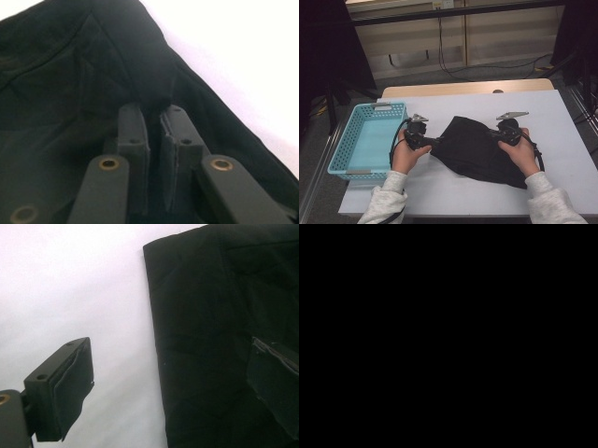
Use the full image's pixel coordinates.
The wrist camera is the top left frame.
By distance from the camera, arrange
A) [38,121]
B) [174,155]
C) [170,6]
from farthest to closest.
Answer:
[170,6] > [38,121] > [174,155]

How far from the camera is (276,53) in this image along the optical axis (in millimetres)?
173

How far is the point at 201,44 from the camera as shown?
18.4 centimetres

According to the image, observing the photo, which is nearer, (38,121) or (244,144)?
(244,144)

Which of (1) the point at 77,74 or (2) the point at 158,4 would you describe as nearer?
(1) the point at 77,74

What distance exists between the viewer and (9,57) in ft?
0.599

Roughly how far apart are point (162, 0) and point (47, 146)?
151mm

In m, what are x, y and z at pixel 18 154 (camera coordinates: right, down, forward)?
(-0.078, 0.025, 0.145)

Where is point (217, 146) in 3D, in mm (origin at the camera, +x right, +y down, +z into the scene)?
(33, 17, 128)

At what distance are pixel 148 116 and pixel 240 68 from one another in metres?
0.075

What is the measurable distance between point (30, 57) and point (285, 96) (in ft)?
0.562

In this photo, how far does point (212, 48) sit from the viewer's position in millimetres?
181

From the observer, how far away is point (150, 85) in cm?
14.5

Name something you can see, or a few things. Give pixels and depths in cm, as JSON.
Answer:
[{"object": "black cloth", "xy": [55, 103], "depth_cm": 16.3}]

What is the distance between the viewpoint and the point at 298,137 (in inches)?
5.65

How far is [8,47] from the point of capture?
0.186 meters

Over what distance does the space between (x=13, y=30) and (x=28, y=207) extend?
17.6 cm

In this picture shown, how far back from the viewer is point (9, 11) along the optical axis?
0.231m
